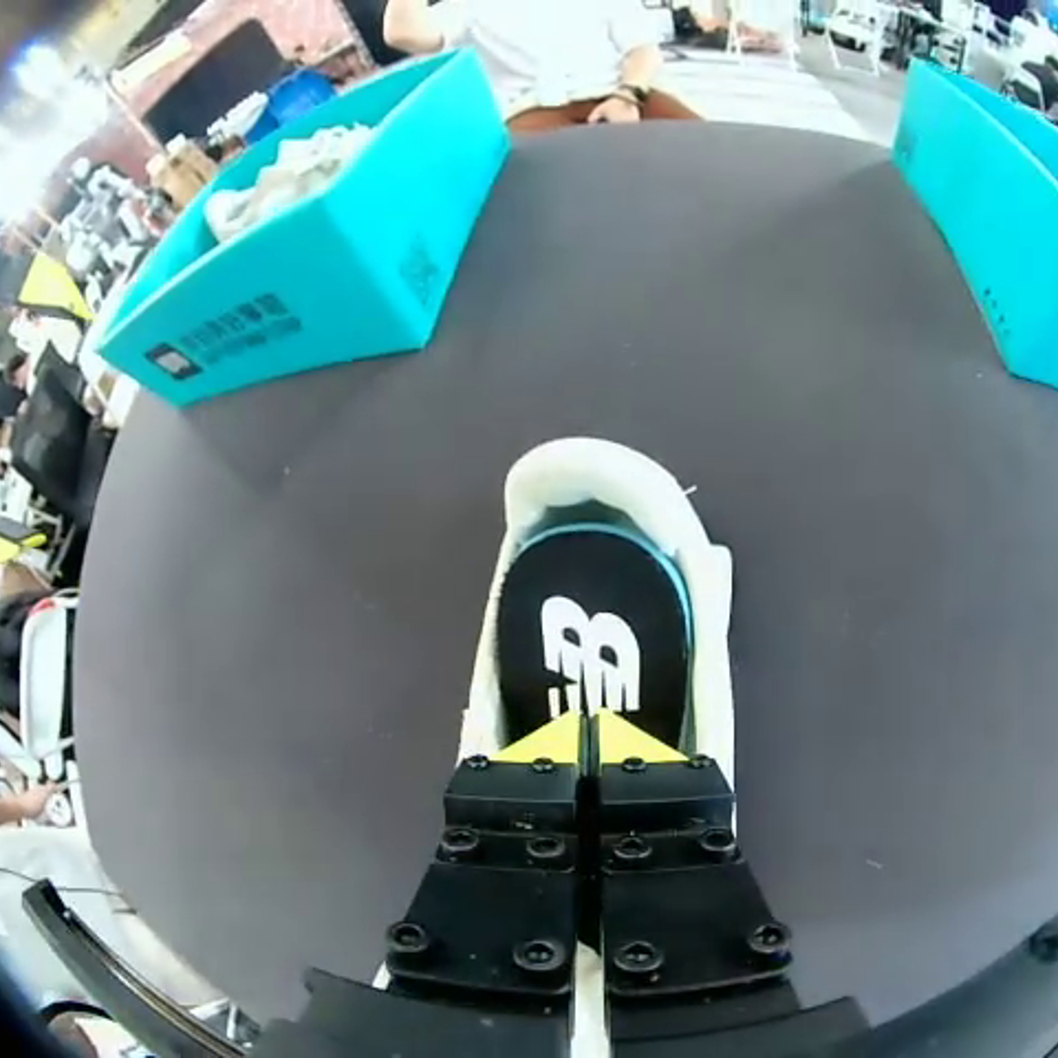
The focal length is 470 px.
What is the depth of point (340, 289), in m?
0.22
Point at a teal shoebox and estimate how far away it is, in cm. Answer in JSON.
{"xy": [336, 281], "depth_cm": 21.3}
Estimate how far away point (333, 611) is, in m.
0.24
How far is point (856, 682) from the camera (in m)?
0.19
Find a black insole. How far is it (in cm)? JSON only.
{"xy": [591, 618], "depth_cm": 12.6}
